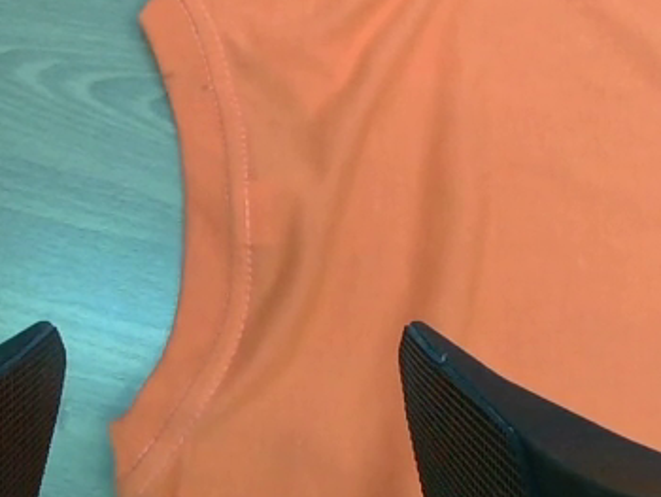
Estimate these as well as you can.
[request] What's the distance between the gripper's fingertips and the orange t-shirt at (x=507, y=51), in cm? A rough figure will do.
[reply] 24 cm
